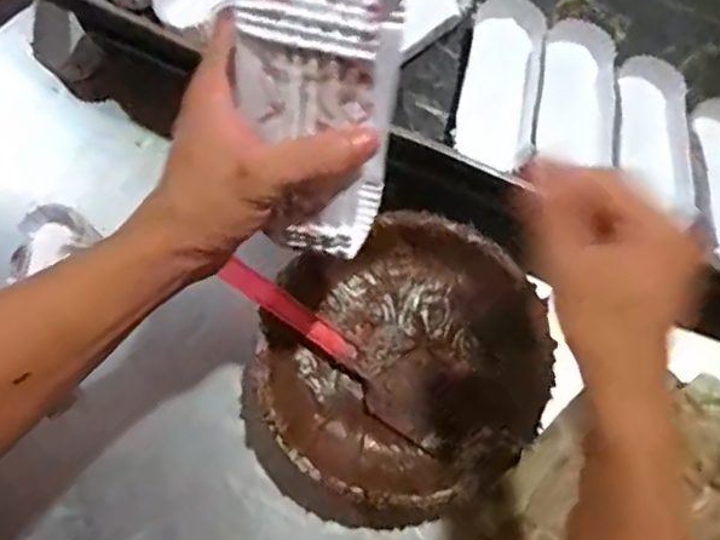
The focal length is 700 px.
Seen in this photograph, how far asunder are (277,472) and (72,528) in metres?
0.15

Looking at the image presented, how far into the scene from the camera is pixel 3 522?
52.2cm

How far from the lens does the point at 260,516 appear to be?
0.53 m

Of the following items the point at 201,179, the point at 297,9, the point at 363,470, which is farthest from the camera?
the point at 363,470

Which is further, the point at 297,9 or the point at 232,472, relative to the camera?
the point at 232,472

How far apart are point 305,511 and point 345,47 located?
0.36 metres

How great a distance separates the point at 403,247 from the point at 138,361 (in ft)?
0.74

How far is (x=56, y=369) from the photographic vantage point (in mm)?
338

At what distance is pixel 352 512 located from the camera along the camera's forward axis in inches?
20.74

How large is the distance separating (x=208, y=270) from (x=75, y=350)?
7.4 centimetres

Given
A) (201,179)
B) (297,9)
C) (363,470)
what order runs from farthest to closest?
1. (363,470)
2. (201,179)
3. (297,9)

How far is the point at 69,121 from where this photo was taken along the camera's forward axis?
644 millimetres

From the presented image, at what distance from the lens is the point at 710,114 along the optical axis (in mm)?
552

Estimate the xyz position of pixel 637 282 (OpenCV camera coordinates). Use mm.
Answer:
(131, 6, 330)

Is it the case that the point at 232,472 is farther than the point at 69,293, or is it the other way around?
the point at 232,472

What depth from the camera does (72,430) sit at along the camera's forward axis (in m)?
0.55

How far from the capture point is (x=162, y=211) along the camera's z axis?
1.108ft

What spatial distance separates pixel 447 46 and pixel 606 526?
0.38m

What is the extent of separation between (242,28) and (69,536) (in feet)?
1.31

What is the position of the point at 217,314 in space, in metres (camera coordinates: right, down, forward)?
(-0.113, 0.035, 0.562)

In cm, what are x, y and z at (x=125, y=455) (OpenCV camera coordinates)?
(-17.8, 14.0, 54.2)

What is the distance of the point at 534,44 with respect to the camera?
1.801ft

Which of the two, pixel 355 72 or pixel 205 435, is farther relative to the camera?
pixel 205 435
